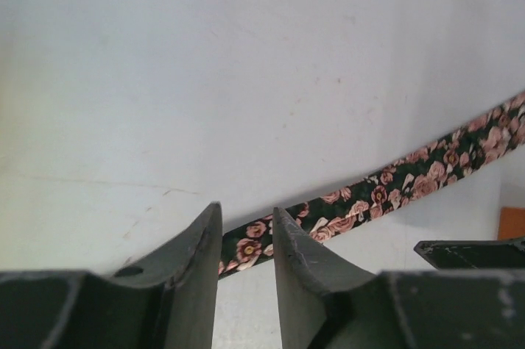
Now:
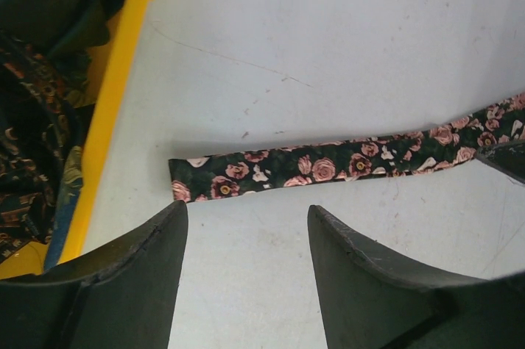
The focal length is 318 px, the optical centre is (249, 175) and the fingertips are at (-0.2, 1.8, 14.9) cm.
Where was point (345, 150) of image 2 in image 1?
[230, 240]
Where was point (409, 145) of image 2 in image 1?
[297, 213]
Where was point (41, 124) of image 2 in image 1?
out of view
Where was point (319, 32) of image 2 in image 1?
[203, 134]
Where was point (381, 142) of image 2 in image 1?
[267, 219]
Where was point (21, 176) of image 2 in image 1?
out of view
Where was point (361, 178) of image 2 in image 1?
[258, 263]
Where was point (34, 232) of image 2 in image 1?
out of view
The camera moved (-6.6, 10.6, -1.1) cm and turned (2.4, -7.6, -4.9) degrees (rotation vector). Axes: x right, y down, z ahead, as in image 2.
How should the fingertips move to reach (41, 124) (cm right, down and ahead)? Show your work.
In image 1: out of view, so can't triangulate
Depth by eye ~ 17.4 cm
Right of the camera = (x - centre x) * depth / focal length = (41 - 249) * 17.4 / 318 = -11.4 cm
Down from the camera = (y - centre y) * depth / focal length = (124 - 175) * 17.4 / 318 = -2.8 cm
Offset = (right, down, depth) - fingertips = (-11.4, -2.8, 17.4) - (-0.2, 1.8, 14.9) = (-11.2, -4.6, 2.5) cm
Would the fingertips close on that exact spot? no
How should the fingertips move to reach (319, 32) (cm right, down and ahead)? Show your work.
In image 1: (203, 134)
Lens distortion: small
Corrected for the turn = (203, 134) rotated by (-2.4, 7.6, 4.9) degrees = (249, 146)
Shift in y = 146 - 32 = 114 px
Pixels from centre = 146 - 175 = -29 px
Depth = (focal length * move down - pixels from centre * move ahead) / shift = (318 * 10.6 - (-29) * (-1.1)) / 114 = (3370.8 - 31.9) / 114 = 3338.9 / 114 = 29.3 cm
Right of the camera = (x - centre x) * depth / focal length = (319 - 249) * 29.3 / 318 = 6.4 cm
Down from the camera = (y - centre y) * depth / focal length = (32 - 175) * 29.3 / 318 = -13.2 cm
Offset = (right, down, depth) - fingertips = (6.4, -13.2, 29.3) - (-0.2, 1.8, 14.9) = (6.6, -15.0, 14.4) cm
Would the fingertips close on that exact spot? no
